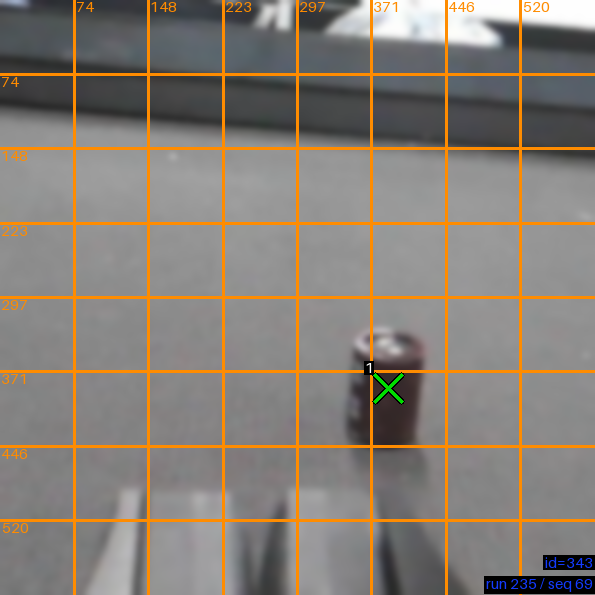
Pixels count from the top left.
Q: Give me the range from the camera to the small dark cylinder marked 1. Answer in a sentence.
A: The small dark cylinder marked 1 lies at roughly 442 mm from the camera.
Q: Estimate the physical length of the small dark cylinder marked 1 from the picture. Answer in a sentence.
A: Measured along its longest side, the small dark cylinder marked 1 is about 48 mm.
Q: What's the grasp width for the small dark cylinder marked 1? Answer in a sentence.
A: Width-wise, the small dark cylinder marked 1 comes in at 29 mm.
